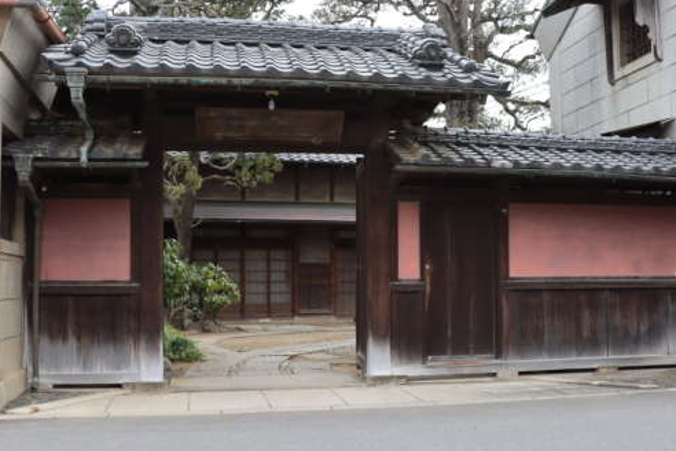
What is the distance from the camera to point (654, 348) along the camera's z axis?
10.7 m

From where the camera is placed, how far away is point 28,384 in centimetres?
883

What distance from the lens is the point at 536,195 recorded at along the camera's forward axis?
1038cm

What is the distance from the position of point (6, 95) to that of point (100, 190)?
5.27 feet

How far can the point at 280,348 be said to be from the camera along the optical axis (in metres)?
14.7

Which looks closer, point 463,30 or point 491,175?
point 491,175

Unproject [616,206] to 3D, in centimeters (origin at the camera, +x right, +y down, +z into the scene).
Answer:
(414, -27, 1074)

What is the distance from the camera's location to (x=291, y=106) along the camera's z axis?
943 centimetres

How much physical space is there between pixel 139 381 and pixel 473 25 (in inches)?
694

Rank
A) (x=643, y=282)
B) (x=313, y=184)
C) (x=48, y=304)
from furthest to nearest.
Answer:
(x=313, y=184) → (x=643, y=282) → (x=48, y=304)

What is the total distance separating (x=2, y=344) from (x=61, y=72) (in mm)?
3056

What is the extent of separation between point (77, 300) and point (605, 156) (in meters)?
7.57

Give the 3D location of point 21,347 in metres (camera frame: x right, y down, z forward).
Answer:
(-3.87, 1.49, 8.76)

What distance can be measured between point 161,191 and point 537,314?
5476 millimetres

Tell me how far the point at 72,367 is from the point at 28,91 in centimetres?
351

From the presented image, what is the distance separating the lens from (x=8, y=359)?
8.20 metres

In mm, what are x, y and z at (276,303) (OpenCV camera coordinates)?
(-1836, 2331, 21570)

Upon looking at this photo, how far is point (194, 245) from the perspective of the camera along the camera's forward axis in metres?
20.9

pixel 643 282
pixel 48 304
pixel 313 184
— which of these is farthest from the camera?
pixel 313 184

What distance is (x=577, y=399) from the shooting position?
847cm

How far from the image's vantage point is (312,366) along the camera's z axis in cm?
1170

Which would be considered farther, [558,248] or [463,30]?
[463,30]

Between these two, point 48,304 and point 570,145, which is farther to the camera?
point 570,145
